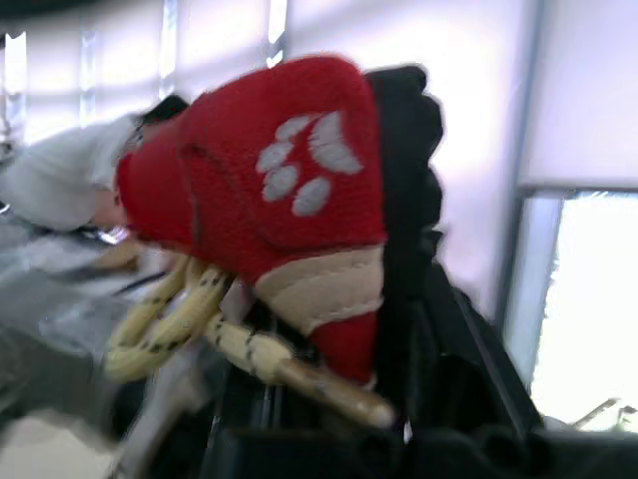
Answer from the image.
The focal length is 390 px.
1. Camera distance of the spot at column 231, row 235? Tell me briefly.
2.6 inches.
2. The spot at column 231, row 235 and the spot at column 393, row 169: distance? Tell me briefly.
Estimated: 1.1 inches.
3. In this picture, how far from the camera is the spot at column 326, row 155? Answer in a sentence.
It's about 2.4 inches away.
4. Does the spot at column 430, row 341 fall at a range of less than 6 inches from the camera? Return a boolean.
true
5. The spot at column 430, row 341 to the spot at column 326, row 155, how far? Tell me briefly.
Straight line: 1.4 inches.
